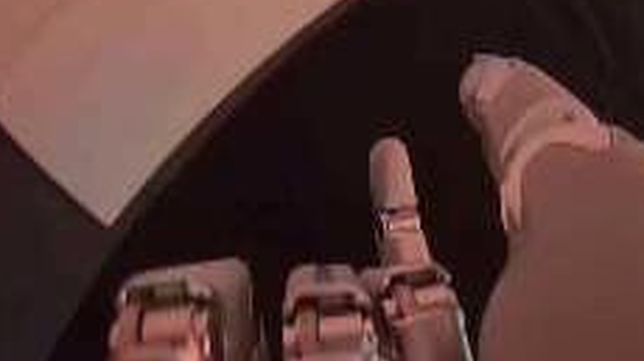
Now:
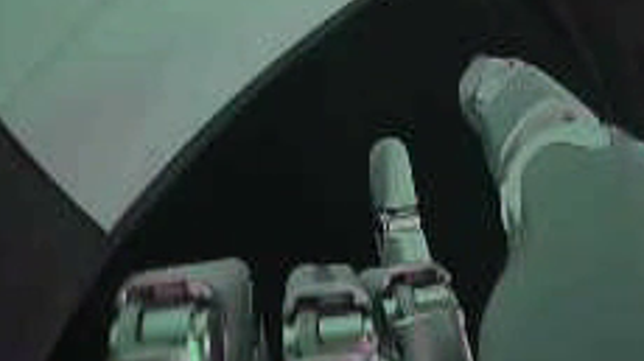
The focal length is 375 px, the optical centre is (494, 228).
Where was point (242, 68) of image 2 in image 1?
[255, 45]
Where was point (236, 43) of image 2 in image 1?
[250, 16]
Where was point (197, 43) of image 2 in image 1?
[207, 14]
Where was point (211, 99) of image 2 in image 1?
[221, 78]
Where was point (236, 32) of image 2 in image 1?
[250, 3]
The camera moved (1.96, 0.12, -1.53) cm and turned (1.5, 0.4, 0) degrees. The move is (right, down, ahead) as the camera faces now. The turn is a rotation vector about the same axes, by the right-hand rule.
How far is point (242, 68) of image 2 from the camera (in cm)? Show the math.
In image 1: (255, 45)
Lens distortion: too large to triangulate
Depth by eye ≈ 19.0 cm
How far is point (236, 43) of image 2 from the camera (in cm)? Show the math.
In image 1: (250, 16)
Lens distortion: too large to triangulate
Depth by eye ≈ 17.2 cm
